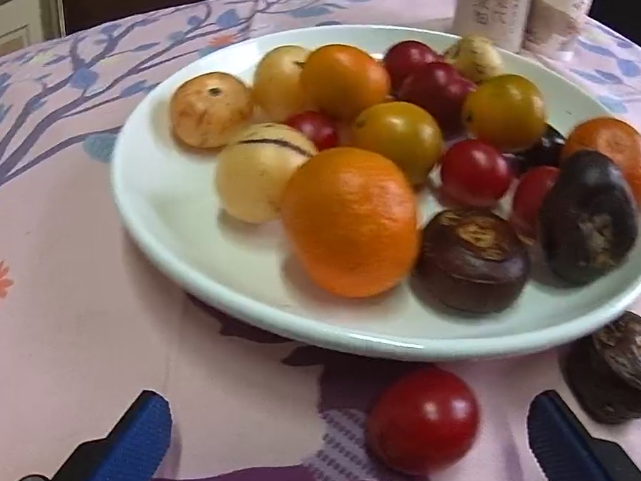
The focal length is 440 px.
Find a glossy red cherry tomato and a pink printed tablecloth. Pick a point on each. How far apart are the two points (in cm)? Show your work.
Glossy red cherry tomato: at (424, 420), depth ≈ 10.4 cm
Pink printed tablecloth: at (83, 261), depth ≈ 16.9 cm
Gap in the image plane ≈ 14.2 cm
Depth gap = 16.9 - 10.4 = 6.5 cm
Distance = √(gap in the image plane² + depth gap²) = √(14.2² + 6.5²) = 15.6 cm
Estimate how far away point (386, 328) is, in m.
0.140
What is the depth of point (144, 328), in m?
0.149
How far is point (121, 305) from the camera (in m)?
0.155
